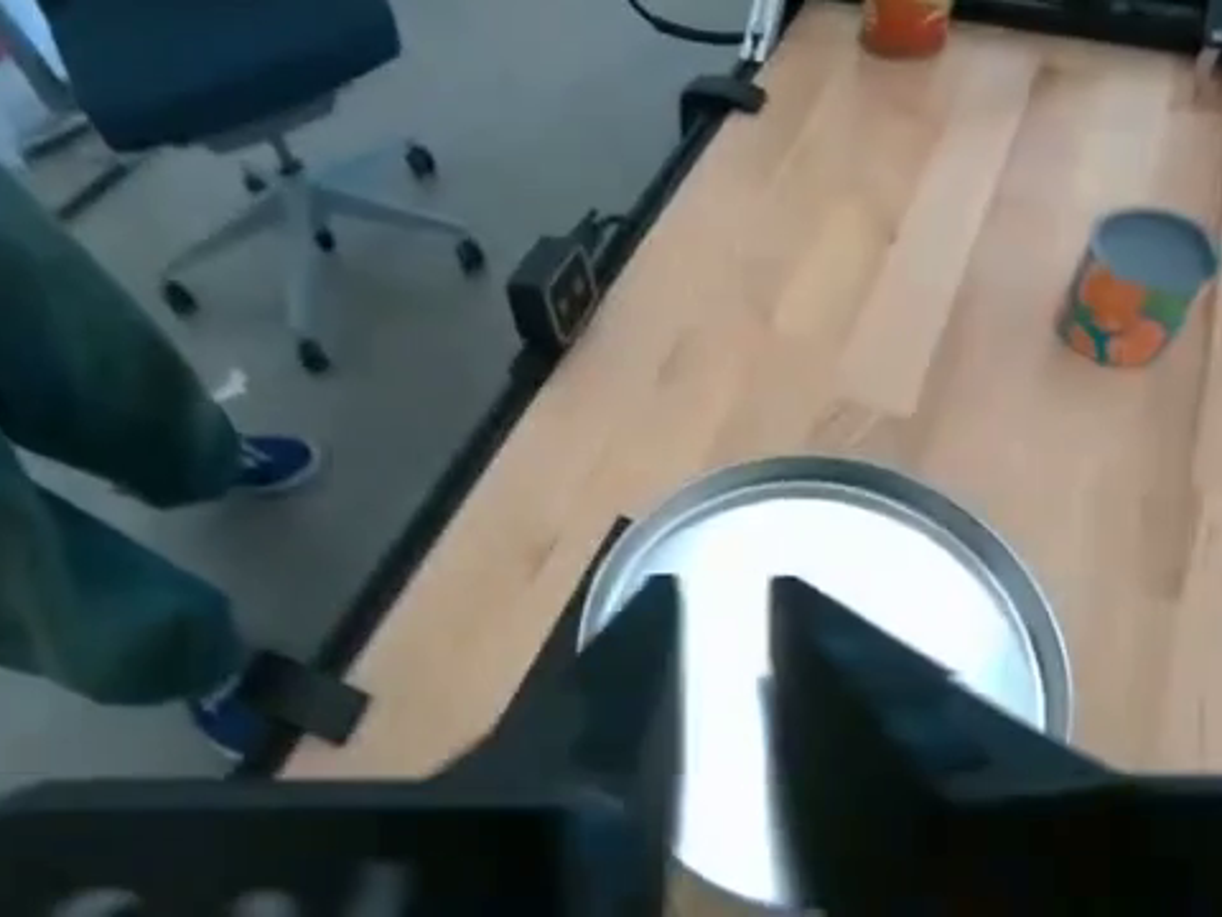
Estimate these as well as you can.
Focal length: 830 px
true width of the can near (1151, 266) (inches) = 2
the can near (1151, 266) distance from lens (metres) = 0.42
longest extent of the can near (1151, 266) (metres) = 0.08
